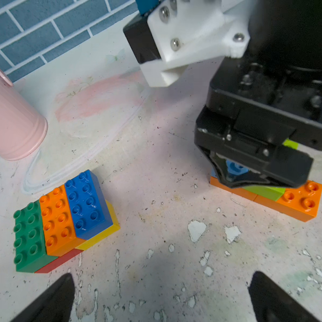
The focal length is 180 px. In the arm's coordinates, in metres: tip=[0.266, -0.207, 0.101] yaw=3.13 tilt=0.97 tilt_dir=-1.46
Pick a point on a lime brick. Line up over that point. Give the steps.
Lime brick: at (264, 191)
Spot straight below the gripper: (179, 274)
Gap right in the image ≈ 0.084 m
Gap up in the image ≈ 0.062 m
Image right, in the arm's axes = (cos(yaw), sin(yaw)) = (cos(3.13), sin(3.13)) = (-1.000, 0.012)
Image up, in the arm's axes = (-sin(yaw), cos(yaw)) = (-0.012, -1.000)
Move = gap right × image right + gap up × image up = 0.084 × (-1.000, 0.012) + 0.062 × (-0.012, -1.000) = (-0.085, -0.061) m
Goal = tip + move = (0.266, -0.207) + (-0.085, -0.061) = (0.181, -0.268) m
Length of the move = √((-0.085)² + (-0.061)²) = 0.105 m
Lined up already (within 0.02 m)? 0.105 ≥ 0.02, so no
